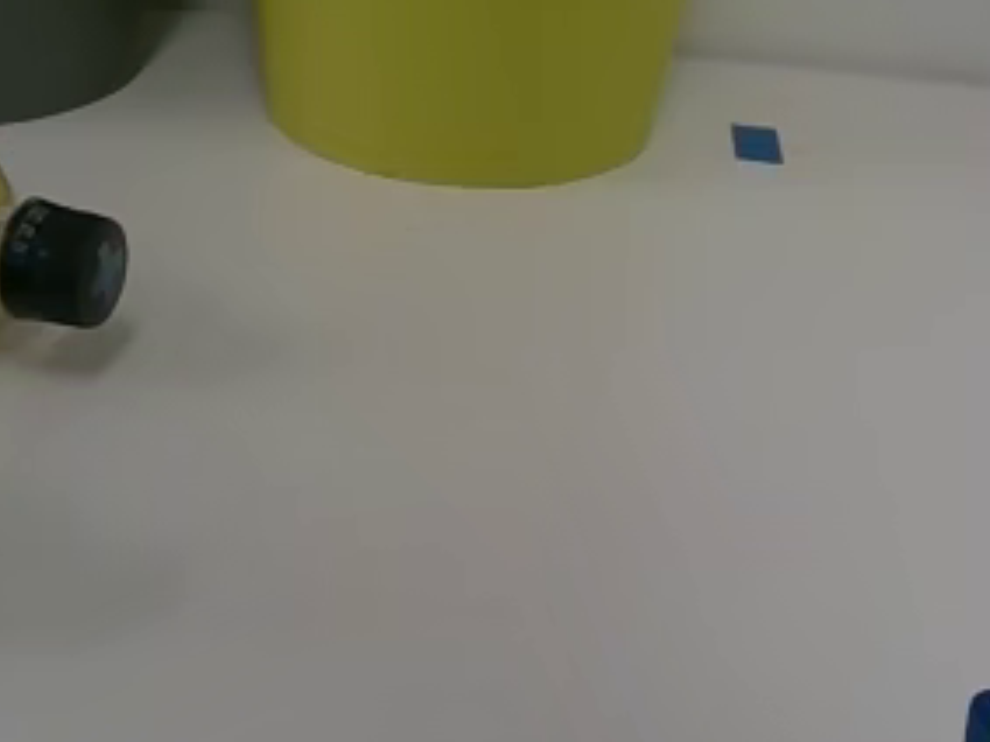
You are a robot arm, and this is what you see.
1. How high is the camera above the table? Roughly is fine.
21 centimeters.
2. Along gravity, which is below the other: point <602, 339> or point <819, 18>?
Point <602, 339>.
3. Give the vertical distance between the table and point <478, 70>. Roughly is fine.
4 centimeters.
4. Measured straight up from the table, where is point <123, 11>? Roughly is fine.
3 centimeters.
